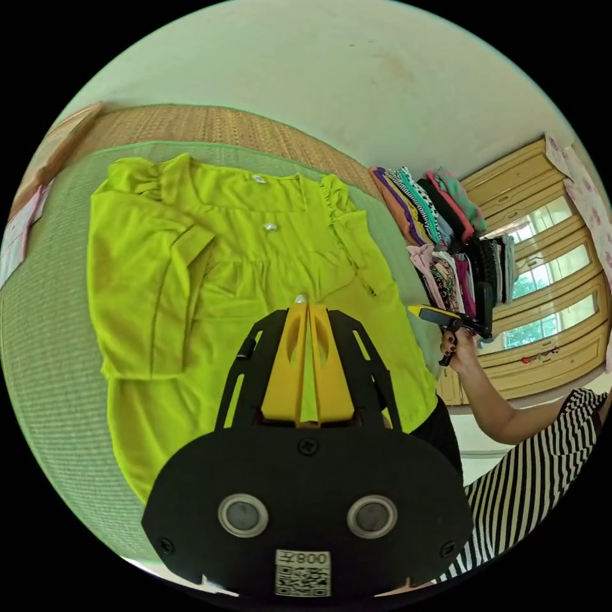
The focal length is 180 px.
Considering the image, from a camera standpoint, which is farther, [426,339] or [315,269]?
[426,339]

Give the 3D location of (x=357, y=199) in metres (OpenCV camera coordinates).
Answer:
(0.155, -0.369, 0.504)

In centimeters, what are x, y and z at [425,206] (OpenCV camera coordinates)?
(47.8, -43.7, 56.9)

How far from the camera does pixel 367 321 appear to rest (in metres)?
0.344

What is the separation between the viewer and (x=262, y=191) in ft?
0.929

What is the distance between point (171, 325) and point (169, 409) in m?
0.088

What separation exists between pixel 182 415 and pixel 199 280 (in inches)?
6.02

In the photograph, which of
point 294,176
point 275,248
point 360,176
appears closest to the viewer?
point 275,248

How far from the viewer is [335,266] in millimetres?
328

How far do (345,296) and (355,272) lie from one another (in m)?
0.071

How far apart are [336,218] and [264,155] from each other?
0.788 feet

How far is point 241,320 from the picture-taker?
208 millimetres

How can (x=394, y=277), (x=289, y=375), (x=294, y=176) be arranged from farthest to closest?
(x=394, y=277)
(x=294, y=176)
(x=289, y=375)

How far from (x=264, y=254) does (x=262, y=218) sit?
73mm

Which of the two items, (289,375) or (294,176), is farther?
(294,176)

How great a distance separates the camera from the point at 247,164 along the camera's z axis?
0.283m

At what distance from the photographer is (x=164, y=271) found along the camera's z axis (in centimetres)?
15.5

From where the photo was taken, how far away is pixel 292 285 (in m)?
0.265

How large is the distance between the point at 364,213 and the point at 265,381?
0.509 meters

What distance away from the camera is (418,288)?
1.932 feet

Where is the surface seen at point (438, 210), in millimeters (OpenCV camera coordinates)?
(768, -610, 798)

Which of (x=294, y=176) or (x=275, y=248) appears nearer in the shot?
(x=275, y=248)

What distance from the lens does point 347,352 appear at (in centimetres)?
8.7
